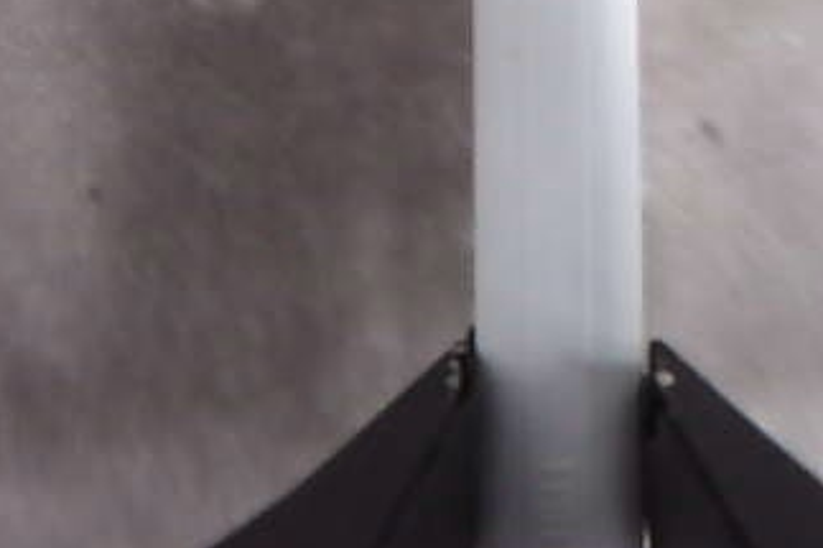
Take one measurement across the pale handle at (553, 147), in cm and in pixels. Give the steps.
Actual size ~ 1.7 cm
Edge pixels: (473, 148), (642, 147)
Apparent size = sqrt((642 - 473)**2 + (148 - 147)**2) = 169 px
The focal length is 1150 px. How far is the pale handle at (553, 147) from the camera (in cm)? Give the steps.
Depth = focal length * actual size / apparent size = 1150 * 1.7 / 169 = 11.6 cm
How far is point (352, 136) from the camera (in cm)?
21.8
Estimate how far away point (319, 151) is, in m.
0.22
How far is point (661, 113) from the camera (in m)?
0.24
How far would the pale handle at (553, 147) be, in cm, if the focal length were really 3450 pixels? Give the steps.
Depth = focal length * actual size / apparent size = 3450 * 1.7 / 169 = 34.7 cm
